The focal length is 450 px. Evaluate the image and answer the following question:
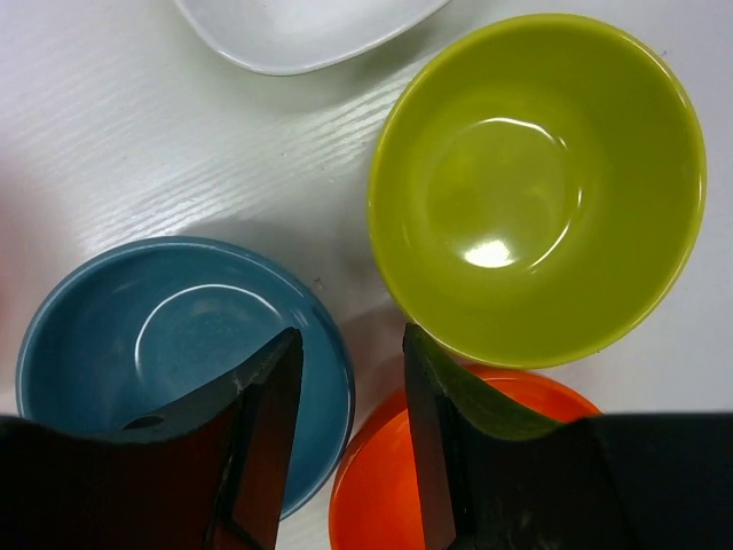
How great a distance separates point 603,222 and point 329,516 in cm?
15.6

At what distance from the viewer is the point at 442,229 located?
0.191 metres

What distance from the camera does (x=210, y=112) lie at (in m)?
0.179

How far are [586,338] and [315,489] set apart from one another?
0.114m

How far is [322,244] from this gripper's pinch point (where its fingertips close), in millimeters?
57

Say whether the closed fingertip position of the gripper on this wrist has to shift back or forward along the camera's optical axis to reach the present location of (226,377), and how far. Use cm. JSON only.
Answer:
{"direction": "back", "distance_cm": 4.9}

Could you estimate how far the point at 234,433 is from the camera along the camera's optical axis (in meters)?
0.075

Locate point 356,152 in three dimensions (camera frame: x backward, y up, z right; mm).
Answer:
(-187, 52, -5)

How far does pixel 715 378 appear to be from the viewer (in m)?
0.222

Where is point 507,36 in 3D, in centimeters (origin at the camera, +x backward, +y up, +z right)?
(-14.3, 7.7, 4.4)

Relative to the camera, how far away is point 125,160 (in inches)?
7.06

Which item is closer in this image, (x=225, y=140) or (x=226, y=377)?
(x=226, y=377)

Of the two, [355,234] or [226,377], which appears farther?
[355,234]

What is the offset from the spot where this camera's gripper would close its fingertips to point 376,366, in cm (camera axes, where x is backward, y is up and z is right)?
(-5.6, -2.0, 0.9)

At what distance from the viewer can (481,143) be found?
18.5cm

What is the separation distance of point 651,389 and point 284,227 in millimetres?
191

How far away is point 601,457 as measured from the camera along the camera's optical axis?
3.1 cm

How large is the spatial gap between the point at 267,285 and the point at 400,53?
108mm

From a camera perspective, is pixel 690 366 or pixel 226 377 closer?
pixel 226 377

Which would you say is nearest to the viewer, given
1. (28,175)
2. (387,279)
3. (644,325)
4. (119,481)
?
(119,481)

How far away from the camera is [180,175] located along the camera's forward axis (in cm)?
18.2

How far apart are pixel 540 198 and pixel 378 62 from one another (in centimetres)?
8.7

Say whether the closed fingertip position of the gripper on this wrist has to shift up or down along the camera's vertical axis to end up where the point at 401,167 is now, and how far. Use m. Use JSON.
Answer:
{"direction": "up", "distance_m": 0.061}

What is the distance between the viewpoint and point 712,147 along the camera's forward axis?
199mm

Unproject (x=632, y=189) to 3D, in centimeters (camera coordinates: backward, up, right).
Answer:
(-17.2, 3.4, 10.1)

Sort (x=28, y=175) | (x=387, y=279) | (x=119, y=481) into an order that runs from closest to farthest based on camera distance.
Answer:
(x=119, y=481) → (x=387, y=279) → (x=28, y=175)
